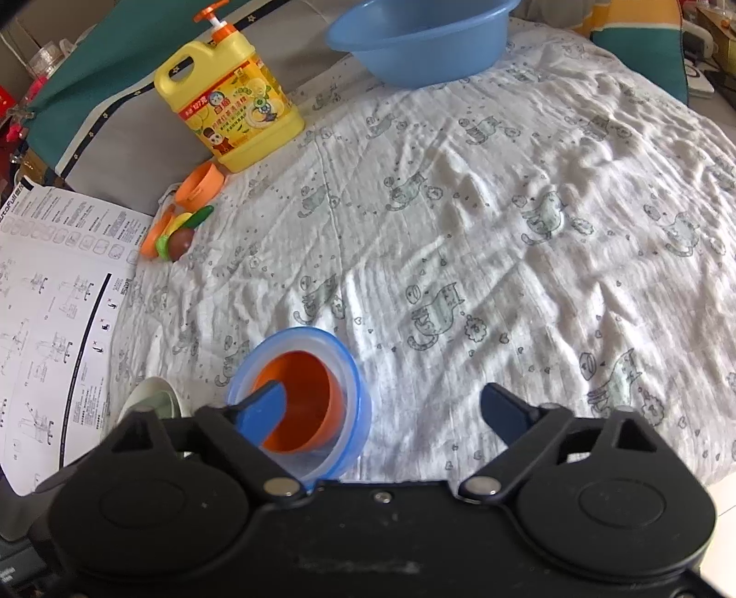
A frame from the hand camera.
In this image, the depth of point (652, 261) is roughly 0.170m.
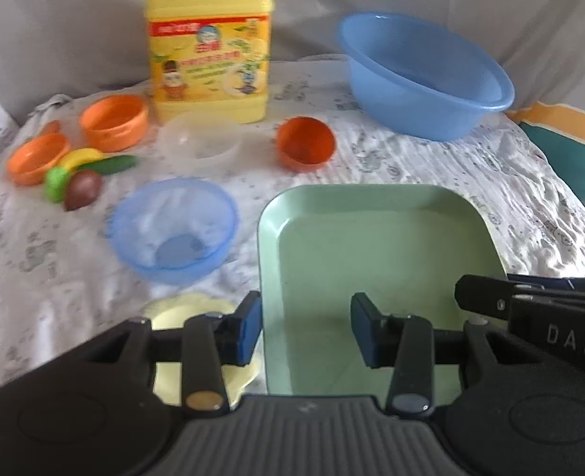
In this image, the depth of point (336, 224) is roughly 0.195m.
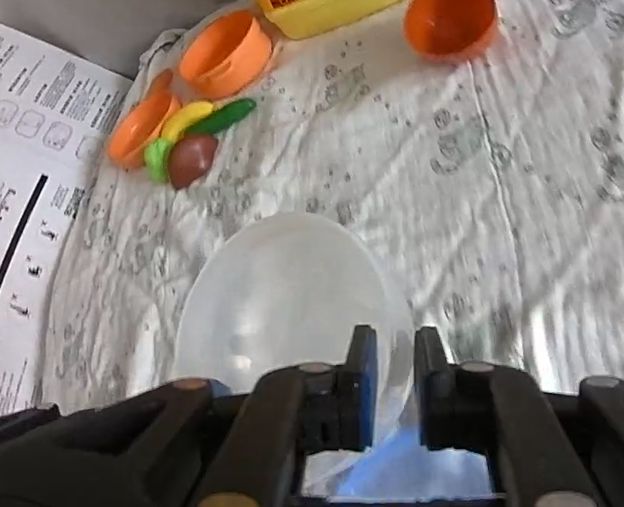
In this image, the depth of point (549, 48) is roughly 0.335m.
